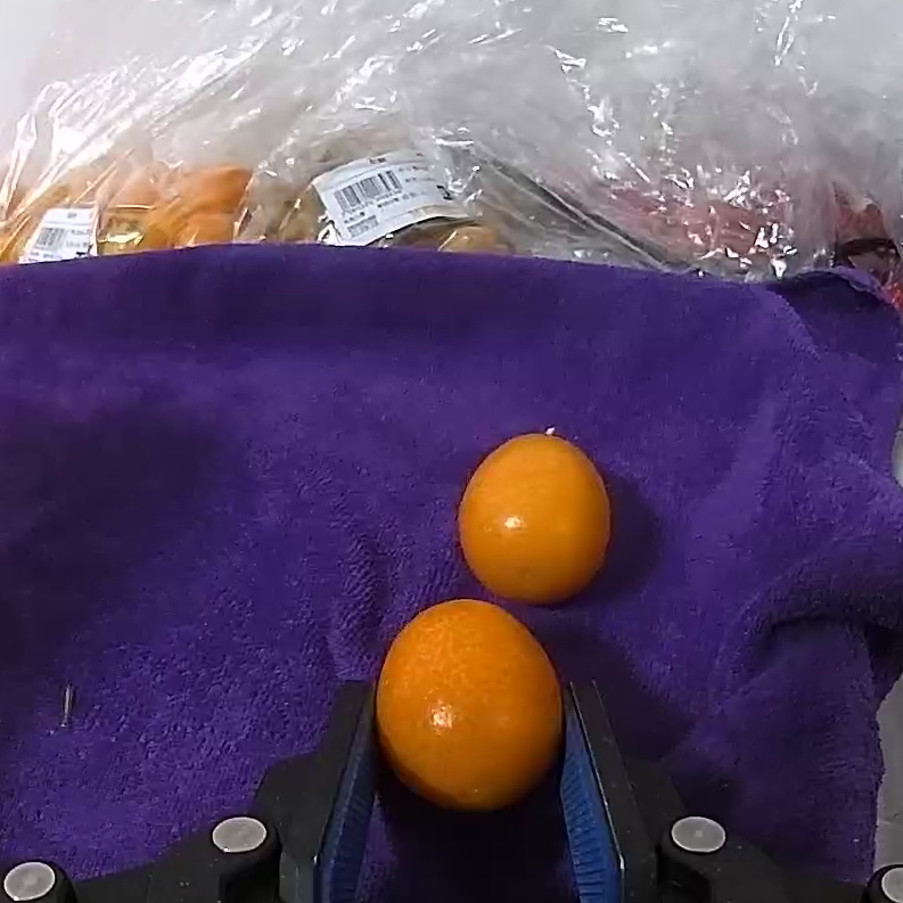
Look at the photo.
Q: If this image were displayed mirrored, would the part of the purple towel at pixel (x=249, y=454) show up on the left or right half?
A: right
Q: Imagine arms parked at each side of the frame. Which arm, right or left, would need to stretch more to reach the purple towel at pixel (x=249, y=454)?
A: right
